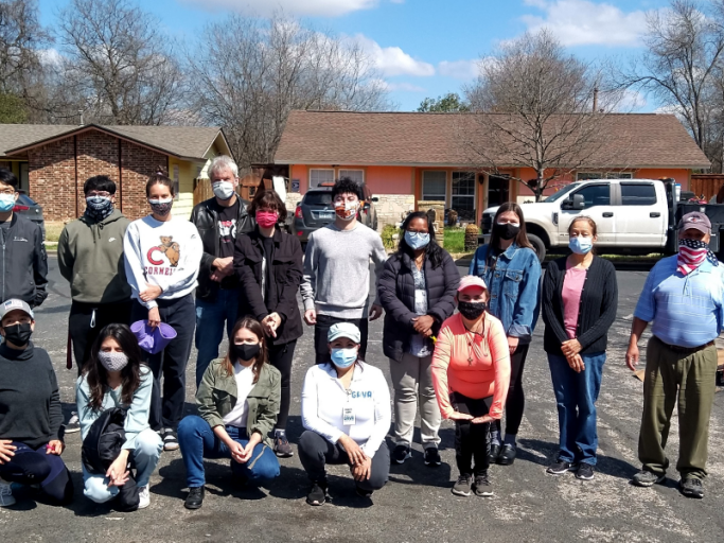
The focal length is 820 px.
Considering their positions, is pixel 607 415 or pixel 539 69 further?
pixel 539 69

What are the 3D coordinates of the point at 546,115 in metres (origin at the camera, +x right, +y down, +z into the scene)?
(5.34, -4.54, 24.17)

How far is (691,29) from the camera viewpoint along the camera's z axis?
4704cm

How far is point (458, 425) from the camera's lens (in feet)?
16.3

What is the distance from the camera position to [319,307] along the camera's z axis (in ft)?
18.5

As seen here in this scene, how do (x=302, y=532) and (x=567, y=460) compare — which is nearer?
(x=302, y=532)

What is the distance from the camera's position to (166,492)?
193 inches

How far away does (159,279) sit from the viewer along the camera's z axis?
18.1 ft

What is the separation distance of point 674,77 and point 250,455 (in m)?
48.8

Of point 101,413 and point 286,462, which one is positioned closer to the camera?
point 101,413

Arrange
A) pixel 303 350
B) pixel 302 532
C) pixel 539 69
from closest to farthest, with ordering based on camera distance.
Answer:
pixel 302 532
pixel 303 350
pixel 539 69

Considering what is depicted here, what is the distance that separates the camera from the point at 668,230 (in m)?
18.0

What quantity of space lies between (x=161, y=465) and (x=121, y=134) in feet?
79.2

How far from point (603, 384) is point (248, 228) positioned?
400cm

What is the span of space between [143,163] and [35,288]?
23.1 meters

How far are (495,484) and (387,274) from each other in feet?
5.00

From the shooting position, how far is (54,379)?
4801 millimetres

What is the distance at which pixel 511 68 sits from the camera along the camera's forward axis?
25637 mm

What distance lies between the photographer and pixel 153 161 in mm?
28173

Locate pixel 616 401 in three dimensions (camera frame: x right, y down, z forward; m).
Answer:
(2.23, 1.14, 7.34)

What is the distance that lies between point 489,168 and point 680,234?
941 inches

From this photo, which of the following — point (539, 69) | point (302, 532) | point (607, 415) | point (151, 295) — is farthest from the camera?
point (539, 69)

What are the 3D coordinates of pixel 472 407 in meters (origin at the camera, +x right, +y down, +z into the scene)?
(0.67, 0.83, 5.05)
